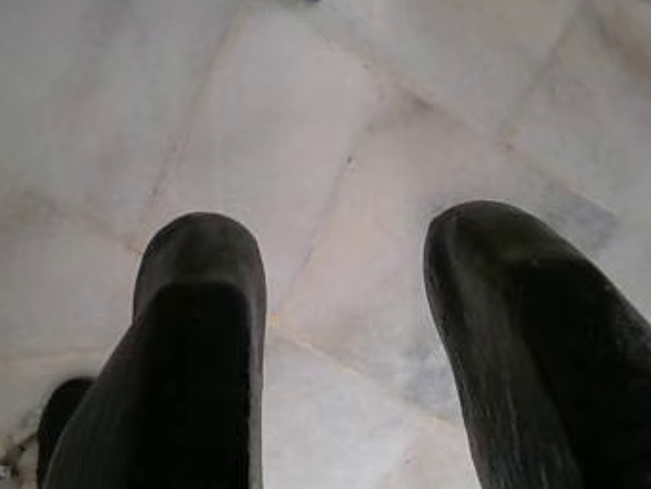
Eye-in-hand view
Which one is deeper in the image, the point at [294, 409] or the point at [608, 293]?
=> the point at [294, 409]
What's the depth of the point at [197, 149] in this frame?
=> ~68.3 cm
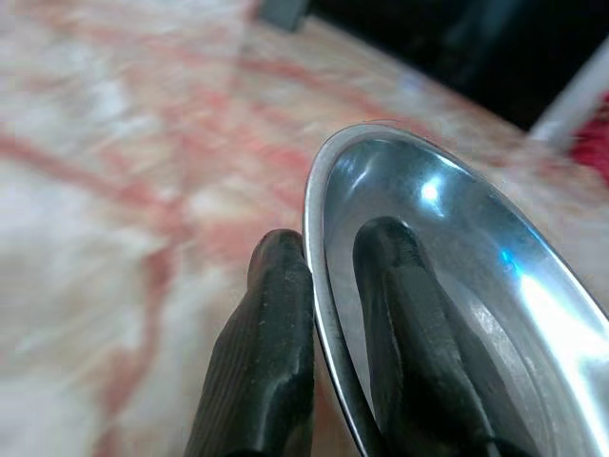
Which one is deeper in the image, the point at [82, 429] or the point at [159, 264]?
=> the point at [159, 264]
What's the depth of the point at [61, 120] in this frame?
=> ~22.4 cm
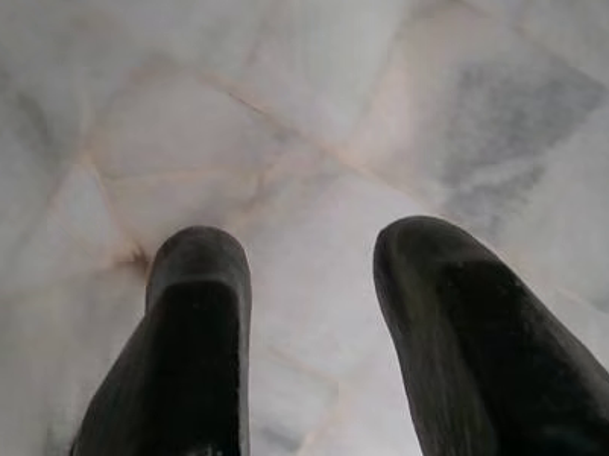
Which one is deeper in the image, the point at [44, 192] or the point at [571, 242]?
=> the point at [571, 242]
What's the depth of the point at [602, 104] in this frame?
=> ~81.0 cm
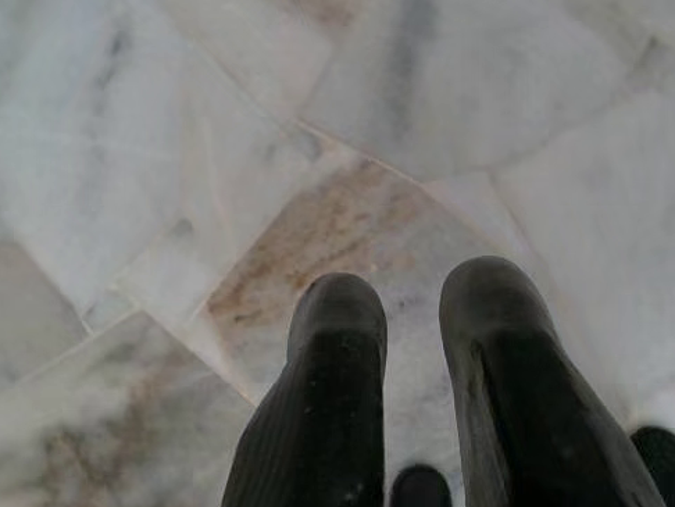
What's the depth of the point at [546, 274] in this frame?
=> ~64.6 cm
